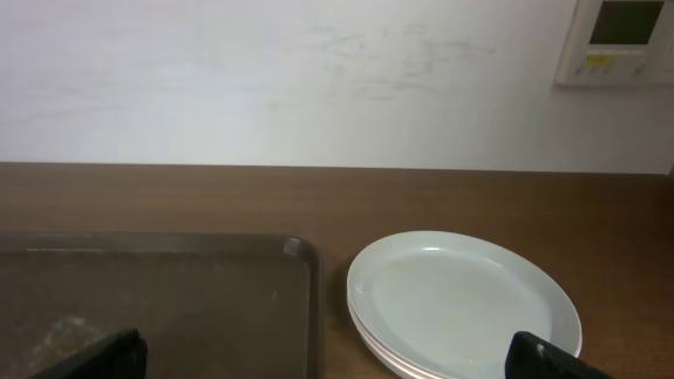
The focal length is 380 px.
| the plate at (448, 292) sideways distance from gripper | 116 millimeters to the right |
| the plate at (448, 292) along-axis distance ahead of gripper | 222 millimeters |
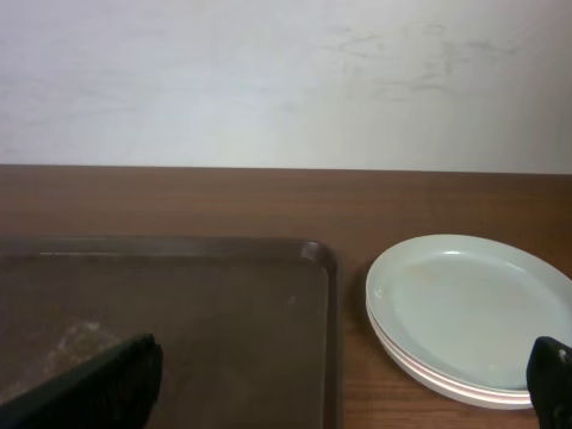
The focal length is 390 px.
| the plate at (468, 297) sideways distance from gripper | 116 millimeters to the right |
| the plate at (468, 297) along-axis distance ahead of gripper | 222 millimeters |
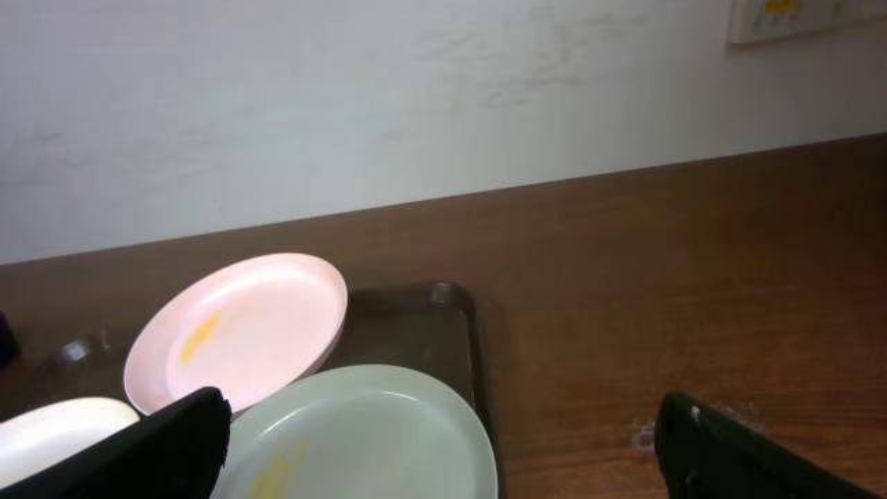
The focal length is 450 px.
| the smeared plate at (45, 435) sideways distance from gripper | 295 millimeters to the left |
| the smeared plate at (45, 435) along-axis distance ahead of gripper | 170 millimeters |
